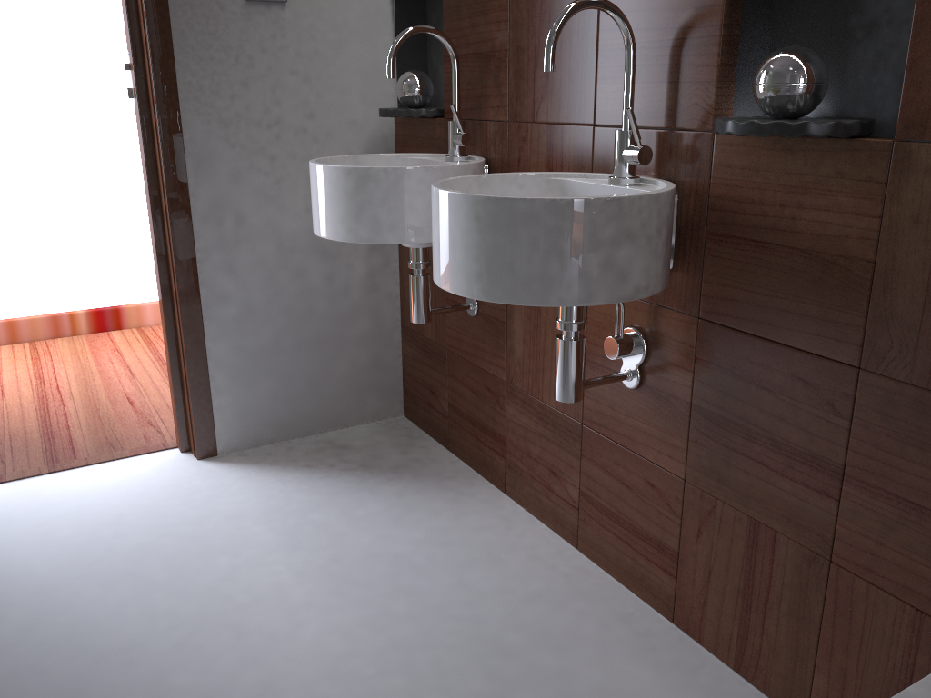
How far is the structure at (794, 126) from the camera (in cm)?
119.6
